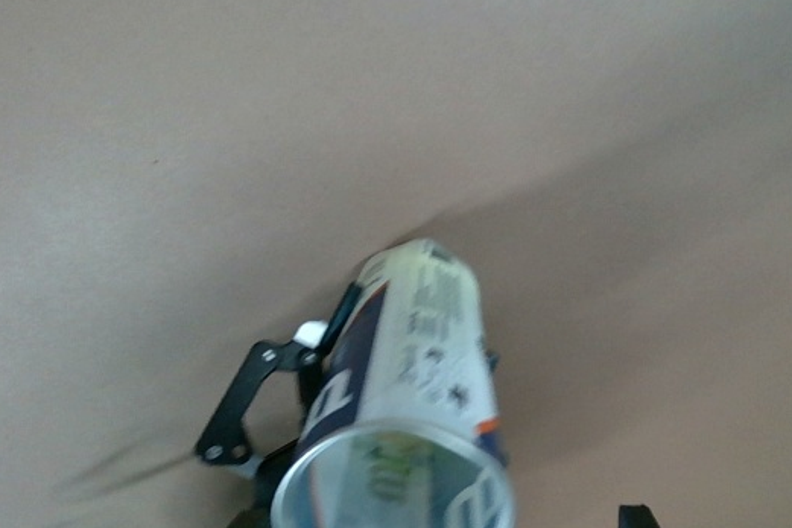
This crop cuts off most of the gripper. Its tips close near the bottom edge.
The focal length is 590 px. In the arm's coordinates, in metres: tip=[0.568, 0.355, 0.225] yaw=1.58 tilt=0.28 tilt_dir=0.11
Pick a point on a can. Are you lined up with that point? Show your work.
Can: at (396, 504)
Going straight down, the gripper lands at: (453, 261)
Error right in the picture: about -0.023 m
Error up in the picture: about -0.045 m
Picture right, in the arm's axes = (cos(yaw), sin(yaw)) = (cos(1.58), sin(1.58)) = (-0.009, 1.000)
Picture up, in the arm's axes = (-sin(yaw), cos(yaw)) = (-1.000, -0.009)
Move = error right * picture right + error up * picture up = -0.023 * (-0.009, 1.000) + (-0.045) * (-1.000, -0.009) = (0.045, -0.023) m
Target = tip + move = (0.568, 0.355) + (0.045, -0.023) = (0.613, 0.332) m
Length of the move = sqrt(0.045^2 + (-0.023)^2) = 0.051 m
Lined up (within 0.02 m)? 0.051 >= 0.02, so no
